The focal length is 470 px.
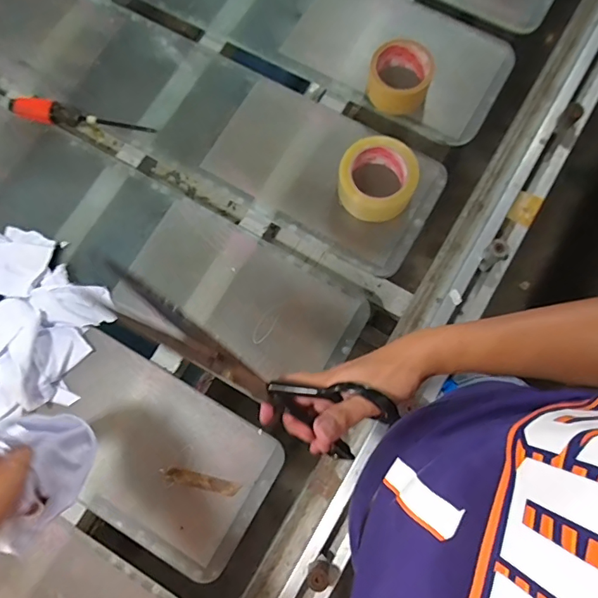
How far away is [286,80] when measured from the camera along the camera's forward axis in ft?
2.39

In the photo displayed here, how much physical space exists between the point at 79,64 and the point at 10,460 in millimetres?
598

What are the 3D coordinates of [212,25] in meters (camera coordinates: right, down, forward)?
(-0.135, -0.427, 0.731)

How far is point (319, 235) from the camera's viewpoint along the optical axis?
66.8 cm

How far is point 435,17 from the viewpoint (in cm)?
70.2

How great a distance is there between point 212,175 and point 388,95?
277 millimetres

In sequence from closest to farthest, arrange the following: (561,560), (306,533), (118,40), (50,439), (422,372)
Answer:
(561,560)
(422,372)
(50,439)
(306,533)
(118,40)

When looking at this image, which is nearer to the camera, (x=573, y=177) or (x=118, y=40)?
(x=118, y=40)

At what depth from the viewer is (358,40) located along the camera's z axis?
0.72m

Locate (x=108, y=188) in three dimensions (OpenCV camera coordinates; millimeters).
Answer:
(-282, -163, 692)

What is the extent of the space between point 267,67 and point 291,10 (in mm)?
90

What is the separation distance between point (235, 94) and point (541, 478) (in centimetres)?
64.9

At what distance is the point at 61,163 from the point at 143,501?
1.645 feet

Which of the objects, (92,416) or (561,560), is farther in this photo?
(92,416)

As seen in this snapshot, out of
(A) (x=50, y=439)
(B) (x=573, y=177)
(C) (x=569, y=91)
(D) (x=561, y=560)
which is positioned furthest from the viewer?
(B) (x=573, y=177)

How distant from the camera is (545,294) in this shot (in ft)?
5.24

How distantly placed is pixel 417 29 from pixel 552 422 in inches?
24.52

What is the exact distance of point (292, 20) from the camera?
711mm

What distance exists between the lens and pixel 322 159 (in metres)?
0.69

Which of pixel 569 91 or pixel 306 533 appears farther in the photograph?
pixel 569 91

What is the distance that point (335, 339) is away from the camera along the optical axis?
64.5cm

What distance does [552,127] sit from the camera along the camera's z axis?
0.64 metres

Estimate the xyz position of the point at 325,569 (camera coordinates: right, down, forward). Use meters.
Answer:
(0.031, 0.309, 0.537)
